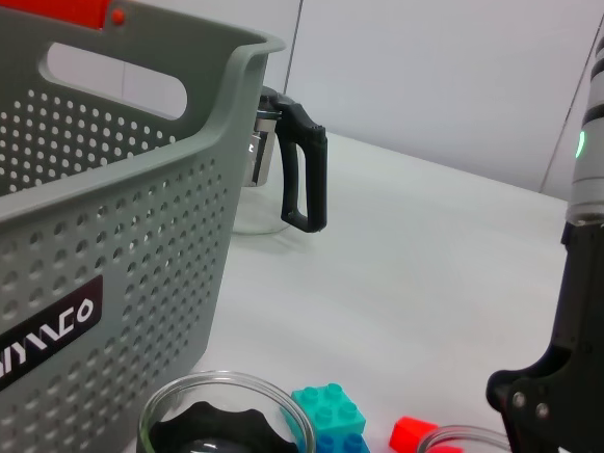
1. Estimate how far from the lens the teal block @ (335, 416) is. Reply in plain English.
34.9 centimetres.
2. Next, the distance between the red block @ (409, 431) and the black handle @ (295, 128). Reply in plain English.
That's roughly 26.9 centimetres.
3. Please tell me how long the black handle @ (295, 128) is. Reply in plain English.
11.0 centimetres, roughly.
